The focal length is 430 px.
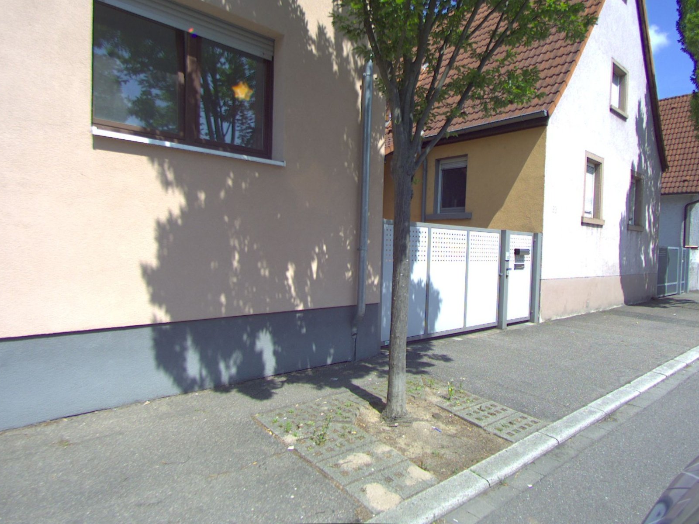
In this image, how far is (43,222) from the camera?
3.24m

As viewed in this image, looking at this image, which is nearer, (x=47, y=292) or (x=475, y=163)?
(x=47, y=292)

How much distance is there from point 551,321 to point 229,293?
6935 mm

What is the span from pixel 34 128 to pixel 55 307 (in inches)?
50.7

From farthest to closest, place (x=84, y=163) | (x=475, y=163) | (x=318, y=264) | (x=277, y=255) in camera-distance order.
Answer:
(x=475, y=163), (x=318, y=264), (x=277, y=255), (x=84, y=163)

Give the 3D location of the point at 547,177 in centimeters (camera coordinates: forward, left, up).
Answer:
(874, -399, 165)

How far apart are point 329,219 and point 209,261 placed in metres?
1.52

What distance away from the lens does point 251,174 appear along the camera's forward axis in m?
4.30

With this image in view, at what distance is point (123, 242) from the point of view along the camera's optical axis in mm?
3601

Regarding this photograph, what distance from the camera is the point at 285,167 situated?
15.0 feet

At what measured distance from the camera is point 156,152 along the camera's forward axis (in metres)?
3.72

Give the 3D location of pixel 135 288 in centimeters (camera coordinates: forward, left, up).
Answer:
(368, 182, -22)

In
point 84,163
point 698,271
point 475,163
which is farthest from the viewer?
point 698,271

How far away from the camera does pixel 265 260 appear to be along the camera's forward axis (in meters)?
4.50

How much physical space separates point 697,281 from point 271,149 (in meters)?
19.6

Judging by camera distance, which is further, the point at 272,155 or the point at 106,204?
the point at 272,155

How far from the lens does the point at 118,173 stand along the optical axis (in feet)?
11.6

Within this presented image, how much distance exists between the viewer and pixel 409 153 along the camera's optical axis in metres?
3.57

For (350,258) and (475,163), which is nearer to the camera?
(350,258)

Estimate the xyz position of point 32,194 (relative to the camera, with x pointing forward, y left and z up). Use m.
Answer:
(3.19, 2.34, 0.48)

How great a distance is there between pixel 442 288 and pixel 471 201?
12.7ft

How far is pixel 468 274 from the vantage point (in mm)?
7222

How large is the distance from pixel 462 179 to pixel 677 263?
10.8 m
